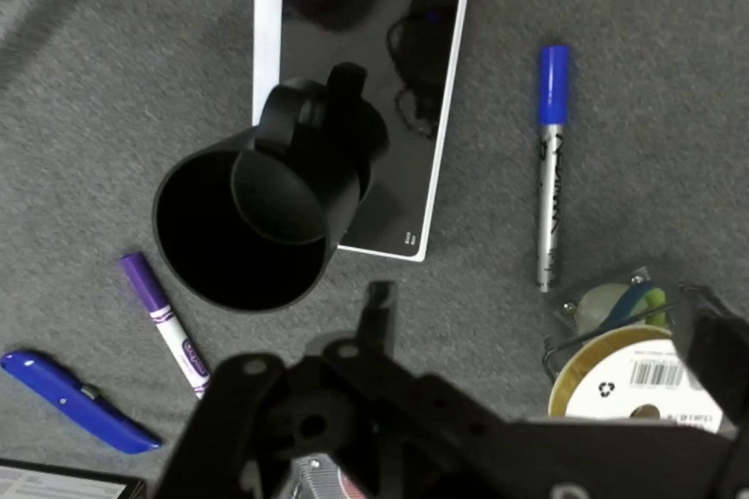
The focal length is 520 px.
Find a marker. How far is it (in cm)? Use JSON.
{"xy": [553, 68], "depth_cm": 31.1}
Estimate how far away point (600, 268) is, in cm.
38.0
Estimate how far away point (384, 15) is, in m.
0.304
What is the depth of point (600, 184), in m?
0.355
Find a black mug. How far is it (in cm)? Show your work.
Pixel: (255, 205)
Edge pixels: (179, 278), (382, 119)
Span in pixels = sqrt((382 - 179)^2 + (278 - 119)^2) = 258 px
Real span: about 15.1 cm
Depth = focal length * real span / span in pixels = 520 * 15.1 / 258 = 30.4 cm
